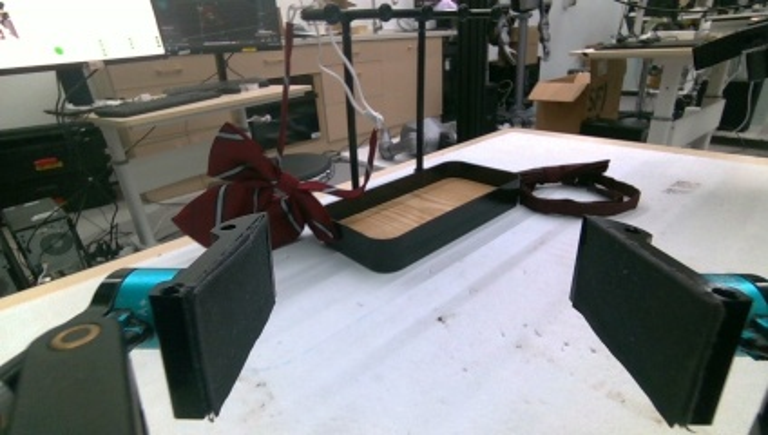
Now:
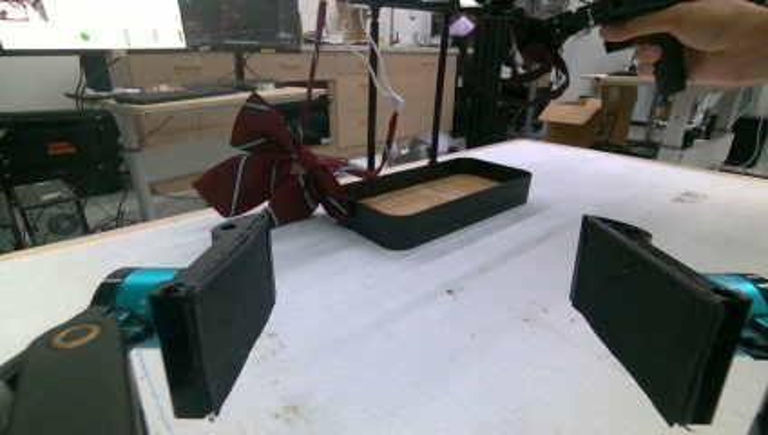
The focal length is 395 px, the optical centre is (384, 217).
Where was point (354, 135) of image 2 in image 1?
[344, 127]
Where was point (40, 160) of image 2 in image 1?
[28, 177]
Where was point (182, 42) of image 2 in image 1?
[160, 48]
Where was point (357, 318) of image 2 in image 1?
[347, 357]
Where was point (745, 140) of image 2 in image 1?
[736, 104]
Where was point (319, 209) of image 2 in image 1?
[306, 230]
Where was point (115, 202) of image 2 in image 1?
[106, 215]
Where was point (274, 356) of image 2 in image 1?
[262, 409]
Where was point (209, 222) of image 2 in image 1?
[193, 253]
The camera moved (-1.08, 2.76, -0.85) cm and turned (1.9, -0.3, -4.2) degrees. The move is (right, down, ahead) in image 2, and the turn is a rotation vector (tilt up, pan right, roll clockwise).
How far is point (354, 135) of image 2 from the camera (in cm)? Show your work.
Match in image 1: (344, 127)
Lens distortion: small
With the camera's turn undone = (344, 127) rotated by (-1.9, 0.3, 4.2) degrees = (353, 138)
Shift in y = 138 − 135 = 3 px, too small to triangulate
Depth by eye ≈ 316.3 cm
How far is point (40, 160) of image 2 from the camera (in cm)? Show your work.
Match in image 1: (28, 177)
Lens distortion: small
With the camera's turn undone = (28, 177) rotated by (-1.9, 0.3, 4.2) degrees = (36, 165)
Shift in y = 165 − 160 = 5 px, too small to triangulate
Depth by eye ≈ 212.0 cm
